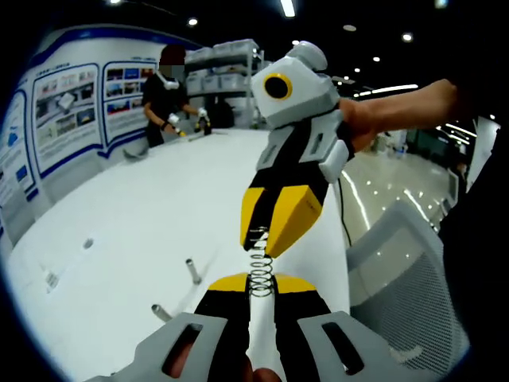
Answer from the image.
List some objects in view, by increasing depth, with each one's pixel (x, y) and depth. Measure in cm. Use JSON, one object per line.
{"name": "metal cylinder", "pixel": [156, 309], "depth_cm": 14.7}
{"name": "metal cylinder", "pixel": [196, 278], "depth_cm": 24.1}
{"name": "white storage bin", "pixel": [231, 81], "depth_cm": 198.4}
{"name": "white storage bin", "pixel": [211, 83], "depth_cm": 206.7}
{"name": "metal storage rack", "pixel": [254, 62], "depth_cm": 208.2}
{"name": "white storage bin", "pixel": [193, 83], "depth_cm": 211.5}

